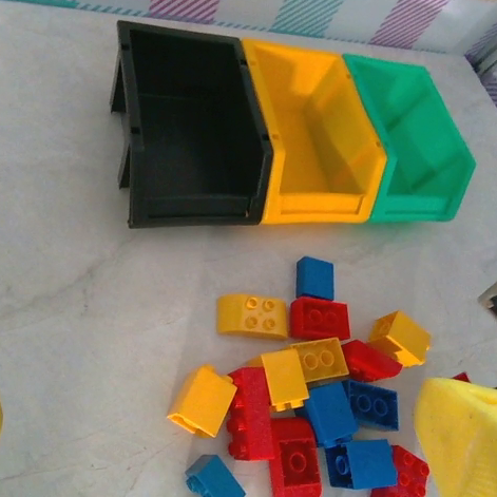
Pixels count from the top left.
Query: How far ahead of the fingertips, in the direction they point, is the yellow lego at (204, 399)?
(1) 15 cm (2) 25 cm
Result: 1
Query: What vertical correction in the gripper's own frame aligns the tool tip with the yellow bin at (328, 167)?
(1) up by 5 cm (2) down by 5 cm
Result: 2
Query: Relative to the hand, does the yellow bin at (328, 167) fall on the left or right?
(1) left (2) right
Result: 2
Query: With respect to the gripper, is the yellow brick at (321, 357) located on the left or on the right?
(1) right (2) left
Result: 1
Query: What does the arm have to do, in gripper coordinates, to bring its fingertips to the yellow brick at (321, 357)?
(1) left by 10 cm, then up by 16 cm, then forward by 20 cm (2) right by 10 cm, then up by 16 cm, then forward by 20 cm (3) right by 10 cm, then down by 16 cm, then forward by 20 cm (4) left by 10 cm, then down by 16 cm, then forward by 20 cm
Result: 3
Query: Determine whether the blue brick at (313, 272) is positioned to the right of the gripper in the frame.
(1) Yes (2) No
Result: 1
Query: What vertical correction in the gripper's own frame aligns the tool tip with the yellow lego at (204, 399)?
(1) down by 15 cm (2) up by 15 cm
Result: 1
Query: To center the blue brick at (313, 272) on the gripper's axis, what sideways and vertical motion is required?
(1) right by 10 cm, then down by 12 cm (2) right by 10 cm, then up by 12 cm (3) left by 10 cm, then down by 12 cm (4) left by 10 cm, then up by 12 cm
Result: 1
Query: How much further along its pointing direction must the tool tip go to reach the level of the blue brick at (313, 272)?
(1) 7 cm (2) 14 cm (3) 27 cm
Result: 3
